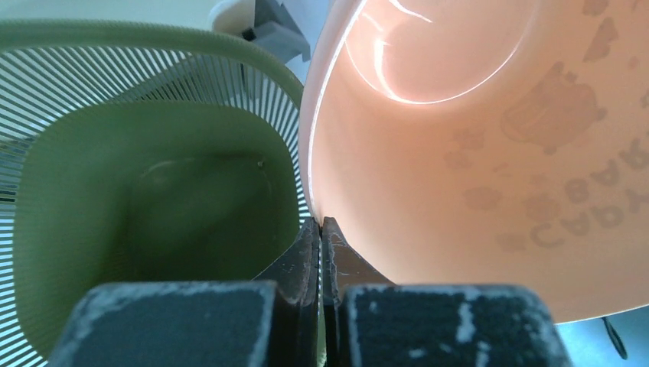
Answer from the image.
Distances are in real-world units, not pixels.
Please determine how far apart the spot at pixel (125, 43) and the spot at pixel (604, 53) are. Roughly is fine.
Approx. 287 mm.

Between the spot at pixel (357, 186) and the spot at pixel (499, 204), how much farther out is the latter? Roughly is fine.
Approx. 37 mm.

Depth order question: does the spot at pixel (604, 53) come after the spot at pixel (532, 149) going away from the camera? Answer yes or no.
No.

